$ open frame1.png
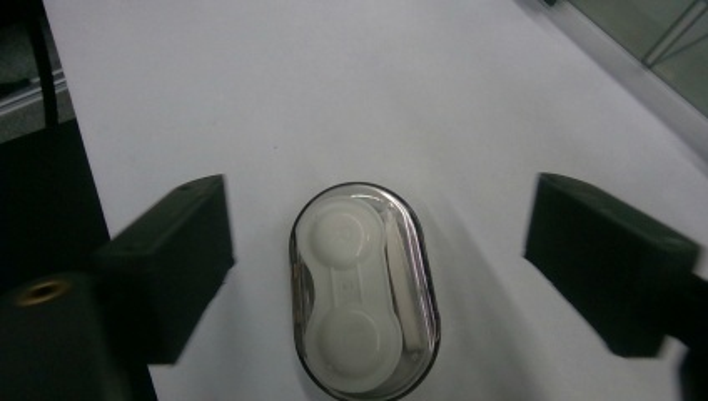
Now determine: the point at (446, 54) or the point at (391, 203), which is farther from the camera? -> The point at (446, 54)
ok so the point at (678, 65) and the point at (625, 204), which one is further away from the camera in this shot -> The point at (678, 65)
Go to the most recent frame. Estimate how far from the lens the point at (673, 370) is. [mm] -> Roughly 106 millimetres
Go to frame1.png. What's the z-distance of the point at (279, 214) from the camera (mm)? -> Roughly 132 millimetres
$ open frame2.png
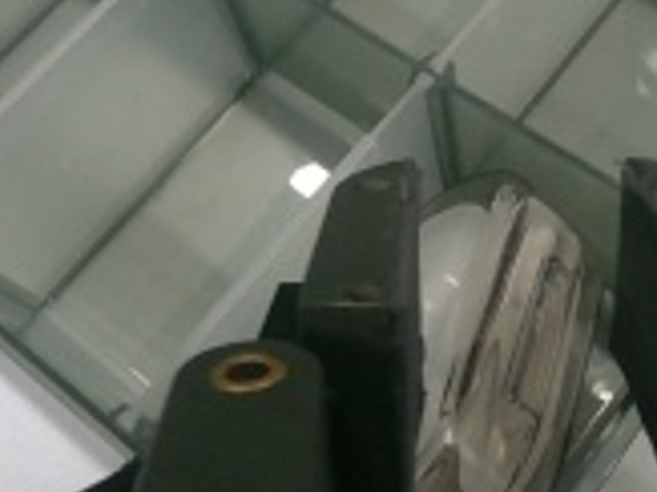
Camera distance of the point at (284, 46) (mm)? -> Roughly 157 millimetres
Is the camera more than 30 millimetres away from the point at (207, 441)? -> Yes
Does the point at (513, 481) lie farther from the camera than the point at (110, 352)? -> No
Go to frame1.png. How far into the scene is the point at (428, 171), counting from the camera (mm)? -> Roughly 135 millimetres
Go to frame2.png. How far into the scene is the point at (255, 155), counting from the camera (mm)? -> Roughly 172 millimetres
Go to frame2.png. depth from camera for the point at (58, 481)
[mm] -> Roughly 156 millimetres
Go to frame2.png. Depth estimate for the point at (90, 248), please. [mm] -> Roughly 170 millimetres
